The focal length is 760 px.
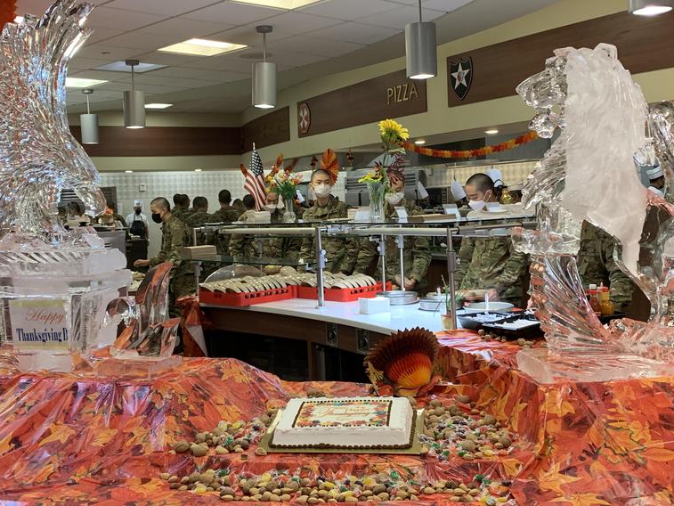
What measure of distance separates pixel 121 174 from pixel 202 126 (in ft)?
6.91

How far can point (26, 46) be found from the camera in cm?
258

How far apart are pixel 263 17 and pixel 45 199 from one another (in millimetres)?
4314

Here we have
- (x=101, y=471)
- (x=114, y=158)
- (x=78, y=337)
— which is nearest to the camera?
(x=101, y=471)

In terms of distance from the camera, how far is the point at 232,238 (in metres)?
6.07

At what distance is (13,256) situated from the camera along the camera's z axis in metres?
2.51

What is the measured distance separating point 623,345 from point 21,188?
201cm

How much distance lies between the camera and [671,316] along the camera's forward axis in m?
2.08

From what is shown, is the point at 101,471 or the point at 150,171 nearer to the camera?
the point at 101,471

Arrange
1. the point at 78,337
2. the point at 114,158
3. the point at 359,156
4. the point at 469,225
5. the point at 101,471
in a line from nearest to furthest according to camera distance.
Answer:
the point at 101,471, the point at 78,337, the point at 469,225, the point at 359,156, the point at 114,158

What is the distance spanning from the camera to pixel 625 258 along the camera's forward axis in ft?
7.08

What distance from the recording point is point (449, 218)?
161 inches

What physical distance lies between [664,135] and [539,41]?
16.6 feet

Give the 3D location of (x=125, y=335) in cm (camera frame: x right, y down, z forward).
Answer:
(-68, 26, 242)

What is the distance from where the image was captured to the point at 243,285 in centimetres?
512

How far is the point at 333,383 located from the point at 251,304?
7.82ft

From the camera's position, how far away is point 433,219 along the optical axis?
4251 millimetres

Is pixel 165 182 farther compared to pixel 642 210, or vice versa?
pixel 165 182

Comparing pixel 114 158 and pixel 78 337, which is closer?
pixel 78 337

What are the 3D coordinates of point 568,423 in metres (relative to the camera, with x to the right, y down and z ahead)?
(0.57, 0.42, 1.87)

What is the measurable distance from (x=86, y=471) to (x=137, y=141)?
12.4m

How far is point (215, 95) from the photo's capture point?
39.5 ft

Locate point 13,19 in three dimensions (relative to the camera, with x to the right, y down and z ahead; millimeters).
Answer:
(-2036, -1472, 4736)
